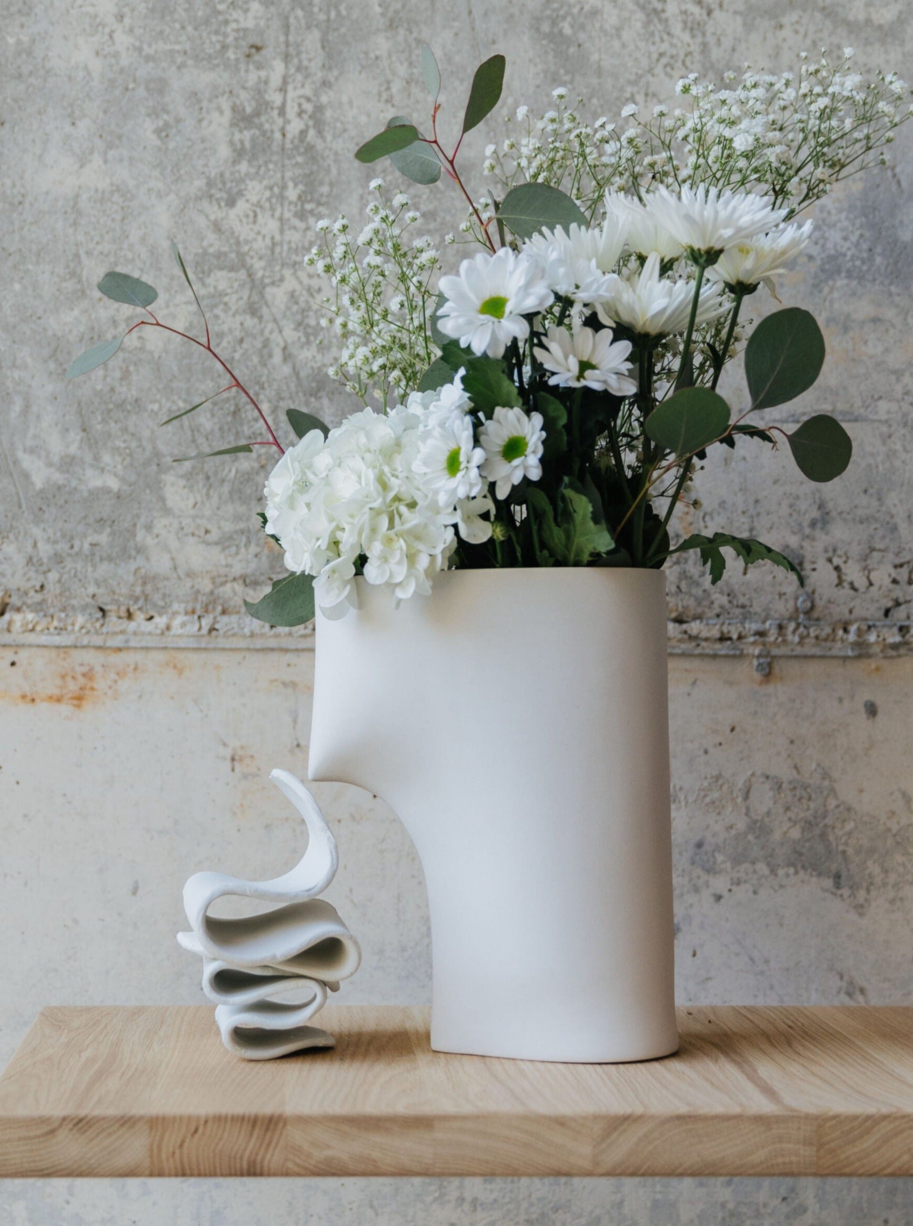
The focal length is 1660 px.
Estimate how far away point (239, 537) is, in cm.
136.6
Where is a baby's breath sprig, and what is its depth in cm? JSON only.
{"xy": [380, 296], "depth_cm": 117.8}
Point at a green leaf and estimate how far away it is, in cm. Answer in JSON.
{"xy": [738, 548], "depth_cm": 101.8}
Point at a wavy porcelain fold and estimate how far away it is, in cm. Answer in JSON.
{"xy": [273, 944], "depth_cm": 101.6}
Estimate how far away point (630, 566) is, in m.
1.017
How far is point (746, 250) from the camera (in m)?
0.972
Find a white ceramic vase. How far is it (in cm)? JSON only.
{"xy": [522, 796], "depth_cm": 99.7}
